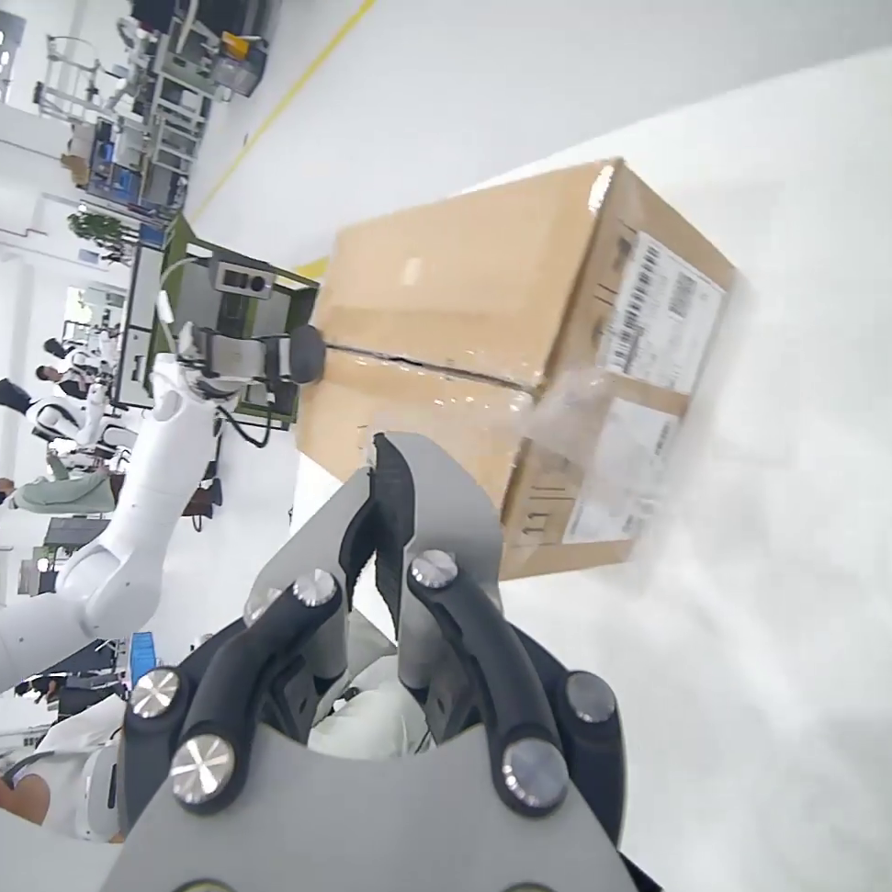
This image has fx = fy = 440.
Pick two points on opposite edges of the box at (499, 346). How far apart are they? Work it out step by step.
Actual size ≈ 34.8 cm
Endpoints: (322, 285), (684, 411)
Size in pixels = sqrt((684 - 322)^2 + (411 - 285)^2) = 383 px
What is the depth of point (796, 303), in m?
0.267
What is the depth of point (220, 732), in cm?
6.0
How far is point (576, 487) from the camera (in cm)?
27.3
